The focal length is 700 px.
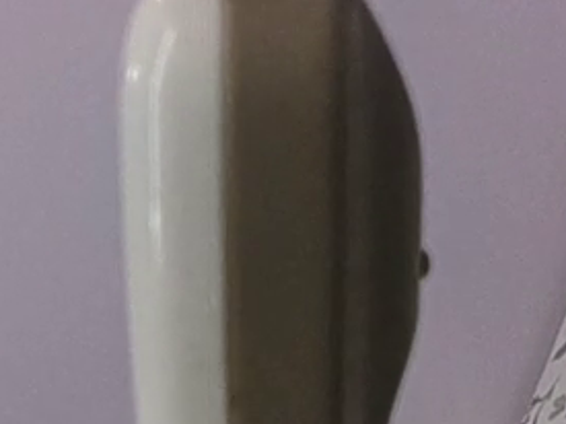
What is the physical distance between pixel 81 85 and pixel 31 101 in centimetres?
4.7

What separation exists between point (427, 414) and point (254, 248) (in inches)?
23.37

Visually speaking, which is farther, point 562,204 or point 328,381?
point 562,204

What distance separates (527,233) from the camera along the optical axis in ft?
2.002

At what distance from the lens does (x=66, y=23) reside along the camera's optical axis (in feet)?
1.982

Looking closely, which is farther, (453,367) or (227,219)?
(453,367)

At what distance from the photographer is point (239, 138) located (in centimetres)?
4.1

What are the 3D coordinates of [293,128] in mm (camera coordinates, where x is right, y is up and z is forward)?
(1, 5, 41)

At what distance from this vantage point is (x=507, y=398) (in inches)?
23.50

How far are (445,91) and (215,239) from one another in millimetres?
608

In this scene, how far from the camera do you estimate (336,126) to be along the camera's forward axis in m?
0.042

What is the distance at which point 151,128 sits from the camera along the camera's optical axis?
4.1cm

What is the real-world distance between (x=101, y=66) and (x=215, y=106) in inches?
23.48

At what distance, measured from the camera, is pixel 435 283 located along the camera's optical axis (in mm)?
604

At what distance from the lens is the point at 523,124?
0.620 metres

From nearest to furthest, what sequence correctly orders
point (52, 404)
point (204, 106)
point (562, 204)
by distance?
point (204, 106) < point (52, 404) < point (562, 204)

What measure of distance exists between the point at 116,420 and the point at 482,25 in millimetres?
488

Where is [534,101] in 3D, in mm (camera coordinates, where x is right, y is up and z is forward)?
(232, 105, 622)

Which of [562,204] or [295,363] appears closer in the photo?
[295,363]

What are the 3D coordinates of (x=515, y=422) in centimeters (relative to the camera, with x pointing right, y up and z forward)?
(21.3, -18.9, 59.6)

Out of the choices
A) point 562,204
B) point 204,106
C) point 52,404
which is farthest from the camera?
point 562,204

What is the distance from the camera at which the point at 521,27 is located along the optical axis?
62.9 centimetres

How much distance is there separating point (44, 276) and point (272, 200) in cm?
58.3
